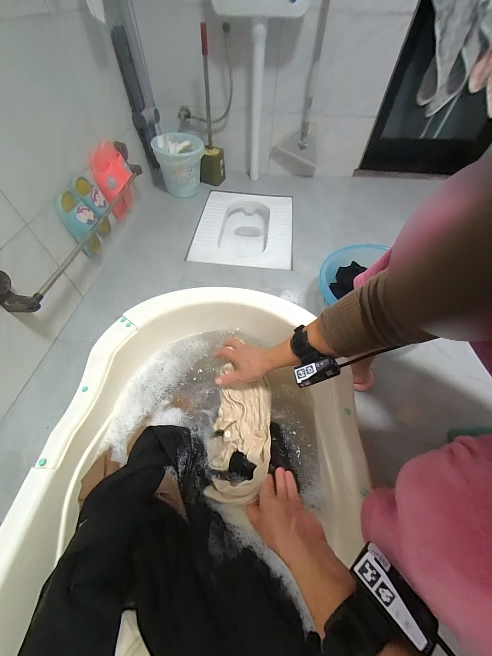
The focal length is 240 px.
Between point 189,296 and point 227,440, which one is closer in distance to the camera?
point 227,440

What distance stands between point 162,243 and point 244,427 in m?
0.86

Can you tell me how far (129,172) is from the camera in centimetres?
95.8

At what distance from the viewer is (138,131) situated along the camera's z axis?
1.08m

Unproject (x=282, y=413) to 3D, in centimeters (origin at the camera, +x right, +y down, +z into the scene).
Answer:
(7.7, 18.0, 50.8)

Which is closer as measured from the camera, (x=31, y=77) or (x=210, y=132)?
(x=31, y=77)

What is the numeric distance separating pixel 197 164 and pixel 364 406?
4.142 ft

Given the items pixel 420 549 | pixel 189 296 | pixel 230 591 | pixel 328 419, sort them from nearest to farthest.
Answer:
pixel 420 549 → pixel 230 591 → pixel 328 419 → pixel 189 296

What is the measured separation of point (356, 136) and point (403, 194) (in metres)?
0.40

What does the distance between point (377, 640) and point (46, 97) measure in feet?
4.27

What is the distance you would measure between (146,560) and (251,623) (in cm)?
16.5

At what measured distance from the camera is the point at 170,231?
1.11 m

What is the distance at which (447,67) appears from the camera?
104.9 centimetres

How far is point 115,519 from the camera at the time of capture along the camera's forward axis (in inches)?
14.19

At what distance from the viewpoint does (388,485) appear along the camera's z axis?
1.608 feet

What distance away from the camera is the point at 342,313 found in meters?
0.36

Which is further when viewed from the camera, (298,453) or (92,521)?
(298,453)

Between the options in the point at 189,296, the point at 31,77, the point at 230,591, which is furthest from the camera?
the point at 31,77

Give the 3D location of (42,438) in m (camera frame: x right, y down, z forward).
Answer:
(-0.478, 0.259, 0.569)

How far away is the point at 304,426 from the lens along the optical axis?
0.50 metres

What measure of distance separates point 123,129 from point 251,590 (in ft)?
4.77

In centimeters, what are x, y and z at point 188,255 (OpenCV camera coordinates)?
(-23.8, -29.9, 100.2)

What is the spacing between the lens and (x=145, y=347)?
1.863 feet
